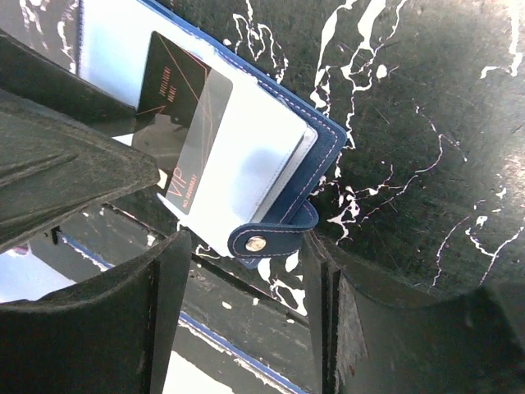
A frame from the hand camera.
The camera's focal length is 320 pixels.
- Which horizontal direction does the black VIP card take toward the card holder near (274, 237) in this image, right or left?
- right
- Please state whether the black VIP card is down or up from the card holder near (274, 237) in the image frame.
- up
